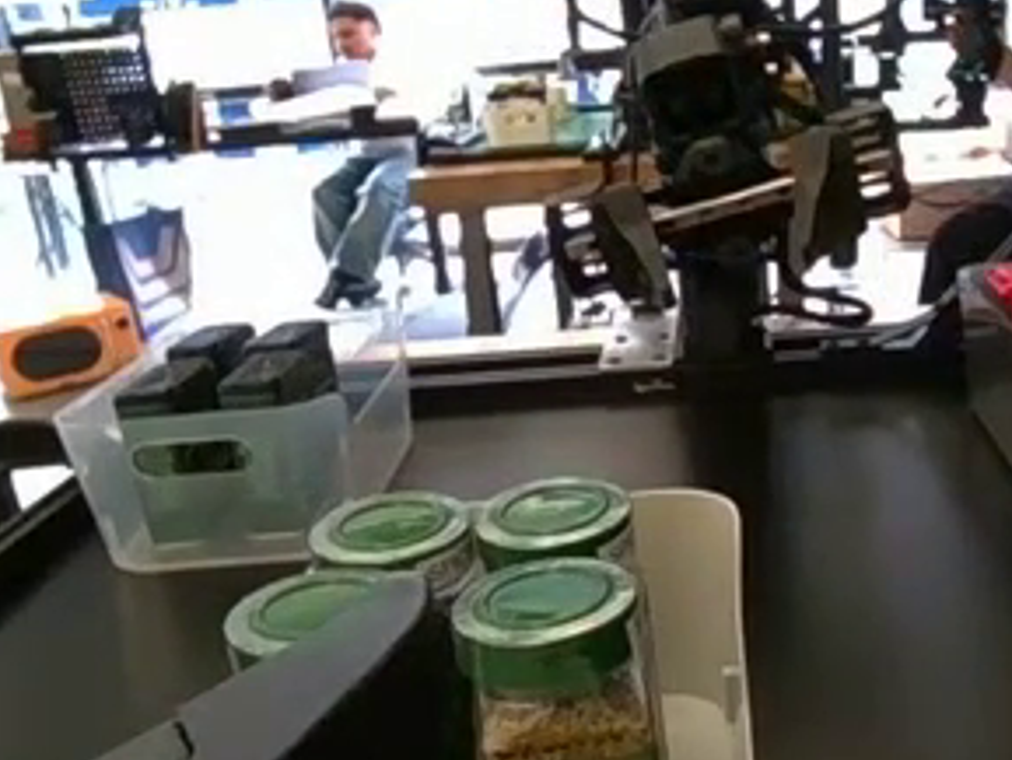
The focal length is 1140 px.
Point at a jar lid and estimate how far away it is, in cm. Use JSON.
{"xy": [541, 618], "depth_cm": 26.1}
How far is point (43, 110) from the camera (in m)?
2.278
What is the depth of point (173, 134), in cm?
237.7
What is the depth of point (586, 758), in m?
0.262
